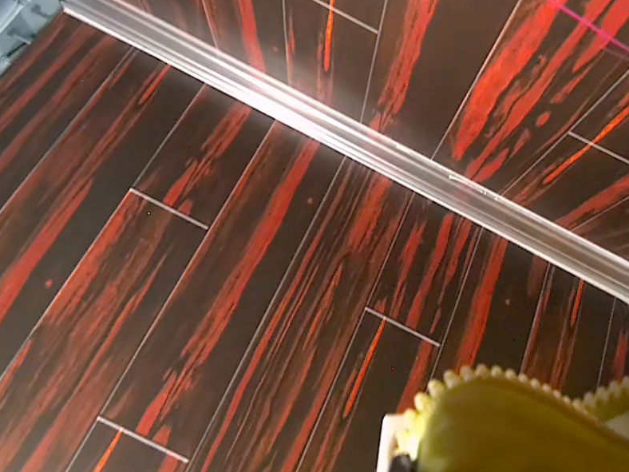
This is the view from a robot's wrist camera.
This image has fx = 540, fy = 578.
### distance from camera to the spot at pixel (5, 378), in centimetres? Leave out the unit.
67.9

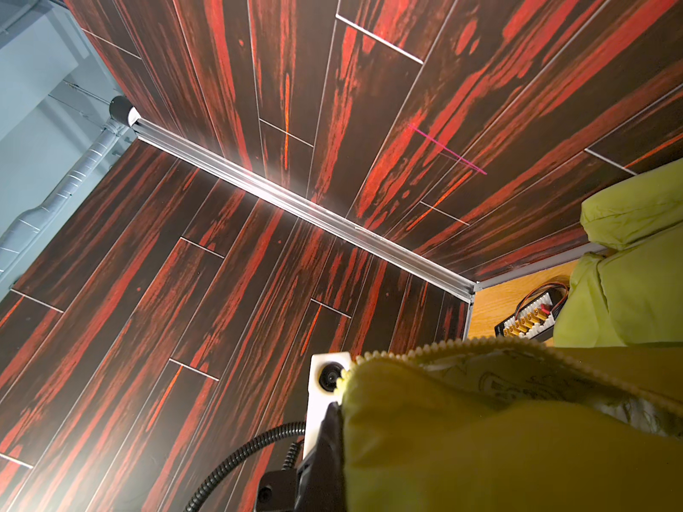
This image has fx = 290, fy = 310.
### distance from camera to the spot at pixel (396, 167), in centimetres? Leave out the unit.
49.8

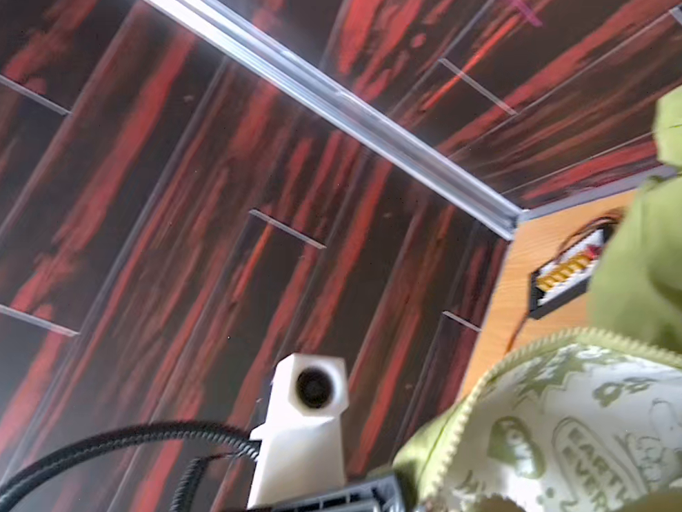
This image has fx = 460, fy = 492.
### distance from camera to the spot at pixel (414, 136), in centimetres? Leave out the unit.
74.8

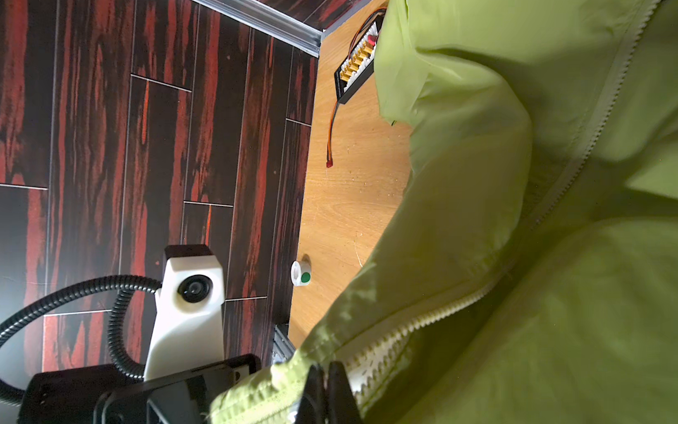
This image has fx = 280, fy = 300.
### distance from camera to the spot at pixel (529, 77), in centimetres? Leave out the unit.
25.7

